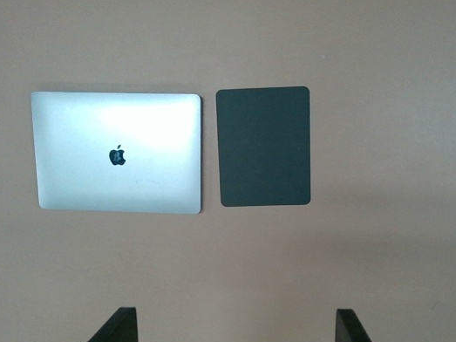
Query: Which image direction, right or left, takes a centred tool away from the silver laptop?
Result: Right.
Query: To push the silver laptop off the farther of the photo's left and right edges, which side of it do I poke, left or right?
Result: Left.
